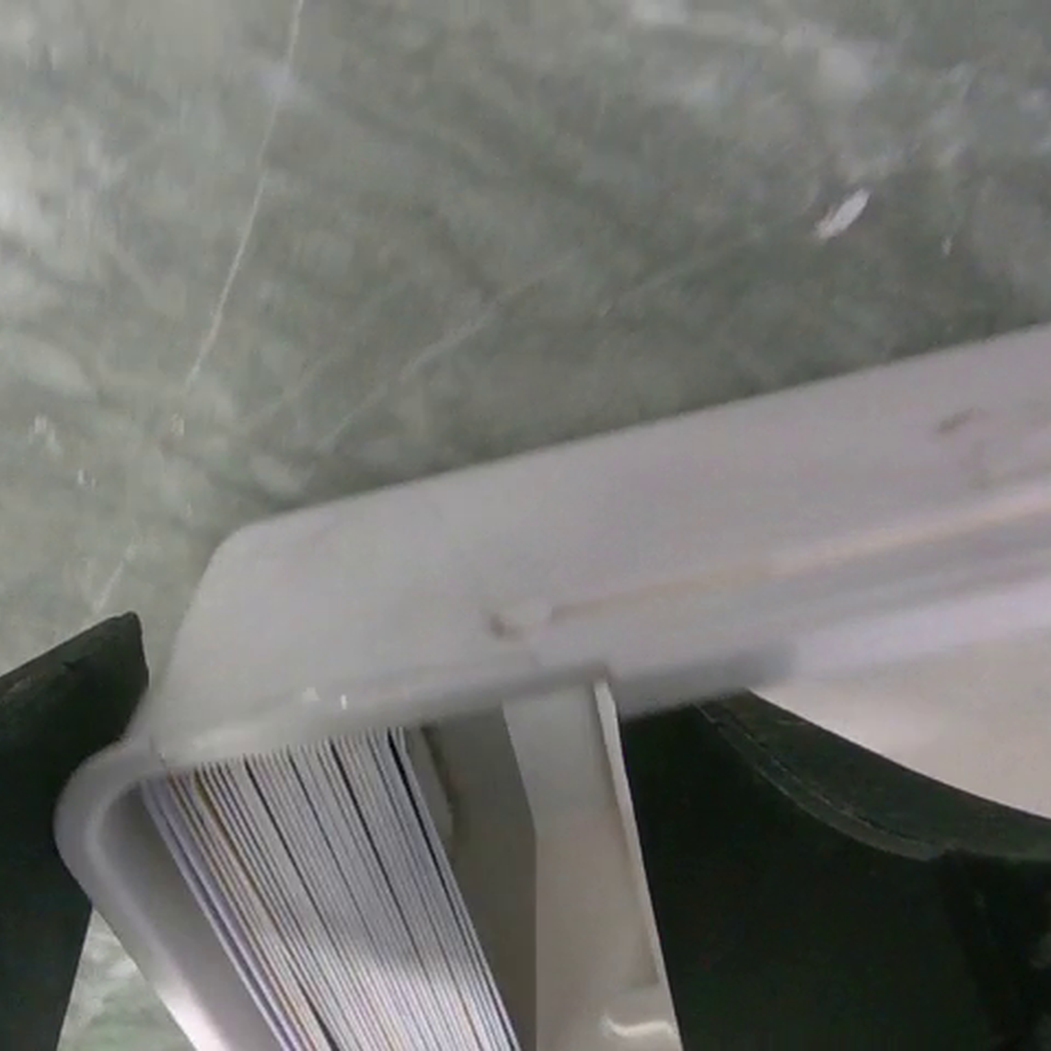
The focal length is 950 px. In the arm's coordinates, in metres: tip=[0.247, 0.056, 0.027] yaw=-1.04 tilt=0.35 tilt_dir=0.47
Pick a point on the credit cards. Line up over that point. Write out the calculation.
Credit cards: pixel (320, 896)
Where the gripper would land: (374, 640)
Error right in the image ≈ -0.007 m
Error up in the image ≈ -0.013 m
Image right, in the arm's axes = (cos(yaw), sin(yaw)) = (cos(-1.04), sin(-1.04)) = (0.506, -0.862)
Image up, in the arm's axes = (-sin(yaw), cos(yaw)) = (0.862, 0.506)
Move = error right × image right + error up × image up = -0.007 × (0.506, -0.862) + (-0.013) × (0.862, 0.506) = (-0.015, -0.001) m
New position = tip + move = (0.247, 0.056) + (-0.015, -0.001) = (0.232, 0.055) m
Distance to move = √((-0.015)² + (-0.001)²) = 0.015 m
Already lined up (within 0.02 m)? 0.015 < 0.02, so yes
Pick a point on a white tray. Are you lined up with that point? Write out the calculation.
White tray: pixel (778, 504)
Where the gripper would land: (374, 640)
Error right in the image ≈ 0.053 m
Error up in the image ≈ 0.031 m
Image right, in the arm's axes = (cos(yaw), sin(yaw)) = (cos(-1.04), sin(-1.04)) = (0.506, -0.862)
Image up, in the arm's axes = (-sin(yaw), cos(yaw)) = (0.862, 0.506)
Move = error right × image right + error up × image up = 0.053 × (0.506, -0.862) + 0.031 × (0.862, 0.506) = (0.054, -0.030) m
New position = tip + move = (0.247, 0.056) + (0.054, -0.030) = (0.301, 0.026) m
Distance to move = √(0.054² + (-0.030)²) = 0.062 m
Lined up (within 0.02 m)? 0.062 ≥ 0.02, so no
